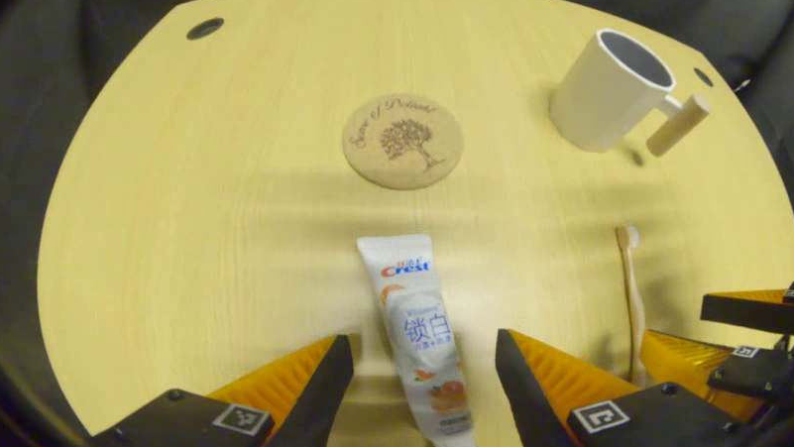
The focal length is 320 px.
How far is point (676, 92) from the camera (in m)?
0.343
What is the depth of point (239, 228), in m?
0.196
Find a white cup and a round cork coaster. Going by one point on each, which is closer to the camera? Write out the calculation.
White cup: pixel (619, 81), depth ≈ 19.1 cm
Round cork coaster: pixel (403, 136), depth ≈ 24.3 cm
Compare the depths: 19.1 < 24.3
Closer to the camera: white cup
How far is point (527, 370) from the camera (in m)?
0.105
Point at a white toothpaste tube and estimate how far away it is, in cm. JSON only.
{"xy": [429, 391], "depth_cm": 13.9}
